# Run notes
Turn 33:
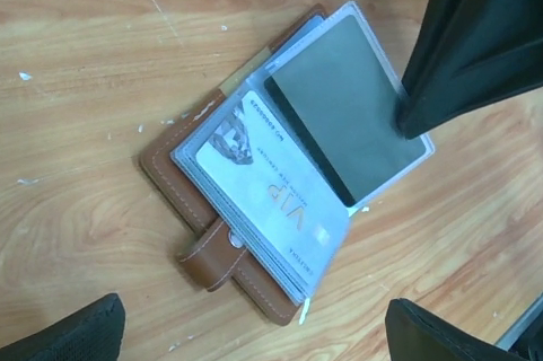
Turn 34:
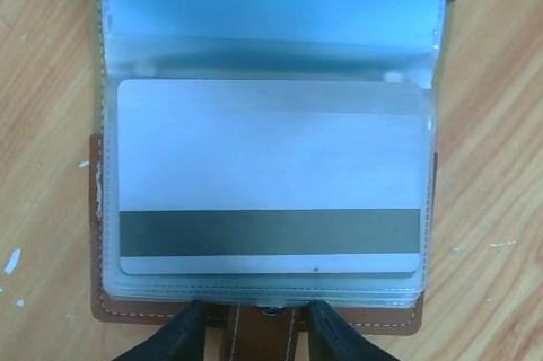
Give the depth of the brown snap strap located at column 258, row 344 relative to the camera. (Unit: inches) 5.8
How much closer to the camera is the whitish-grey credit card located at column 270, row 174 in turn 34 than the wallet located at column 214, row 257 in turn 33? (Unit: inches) 2.9
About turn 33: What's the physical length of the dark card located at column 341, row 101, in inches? 3.3
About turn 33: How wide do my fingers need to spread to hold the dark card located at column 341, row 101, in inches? 2.2
